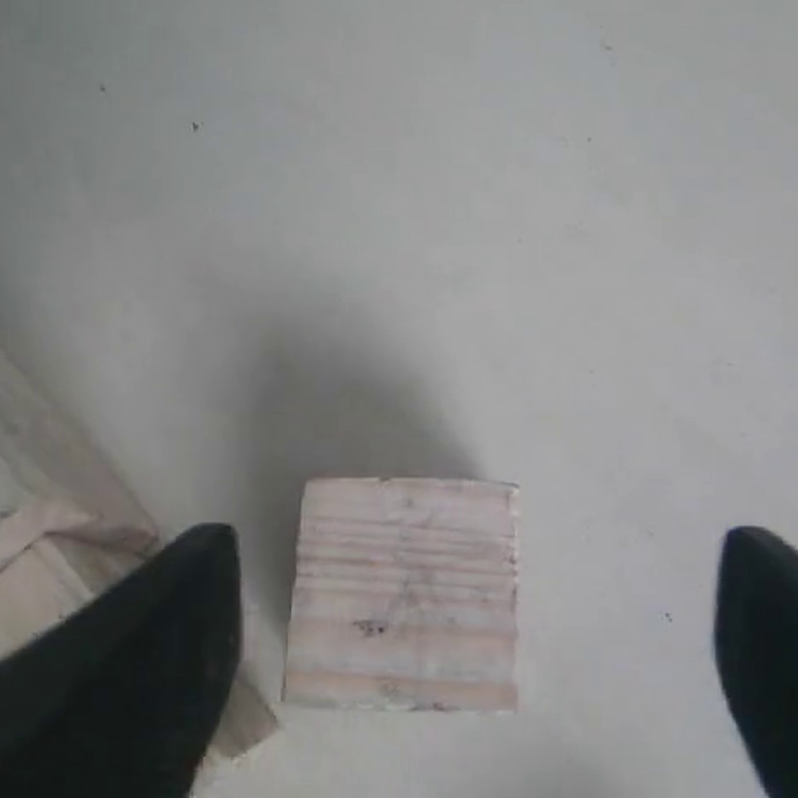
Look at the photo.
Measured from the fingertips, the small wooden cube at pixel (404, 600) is 71 mm away.
